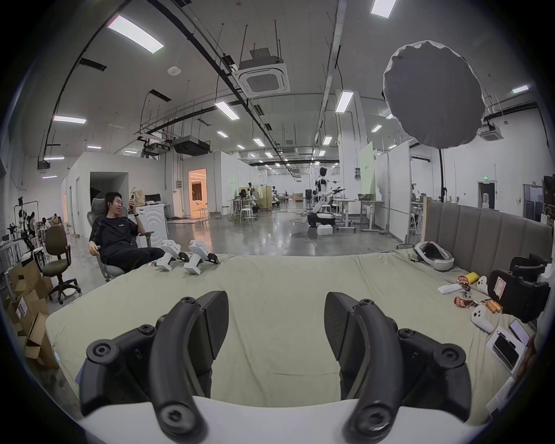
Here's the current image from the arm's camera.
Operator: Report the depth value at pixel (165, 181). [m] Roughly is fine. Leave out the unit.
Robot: 6.27
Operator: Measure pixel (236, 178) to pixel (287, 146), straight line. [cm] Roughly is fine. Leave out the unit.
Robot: 298
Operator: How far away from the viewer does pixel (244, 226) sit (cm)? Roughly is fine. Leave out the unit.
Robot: 482
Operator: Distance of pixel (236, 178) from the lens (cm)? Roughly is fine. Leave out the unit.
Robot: 758
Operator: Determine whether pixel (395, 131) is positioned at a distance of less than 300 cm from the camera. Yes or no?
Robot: No.
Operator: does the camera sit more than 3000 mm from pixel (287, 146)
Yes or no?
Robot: Yes.
